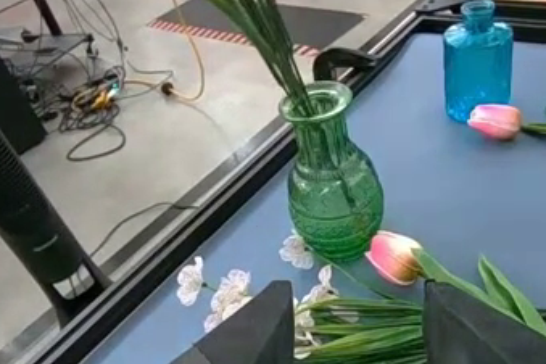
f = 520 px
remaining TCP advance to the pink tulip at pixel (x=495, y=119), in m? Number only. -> 0.377
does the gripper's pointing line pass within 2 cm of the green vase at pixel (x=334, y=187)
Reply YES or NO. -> NO
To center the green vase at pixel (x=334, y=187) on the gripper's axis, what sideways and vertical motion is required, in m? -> right: 0.004, then down: 0.055
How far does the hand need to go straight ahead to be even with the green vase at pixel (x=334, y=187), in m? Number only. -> 0.255
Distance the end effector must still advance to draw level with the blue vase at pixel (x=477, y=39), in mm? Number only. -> 403
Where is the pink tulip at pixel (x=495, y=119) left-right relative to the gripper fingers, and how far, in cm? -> right: 15.5
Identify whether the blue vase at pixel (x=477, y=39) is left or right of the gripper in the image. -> right
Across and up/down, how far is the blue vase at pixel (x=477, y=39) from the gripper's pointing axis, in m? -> right: 0.139, then up: 0.041
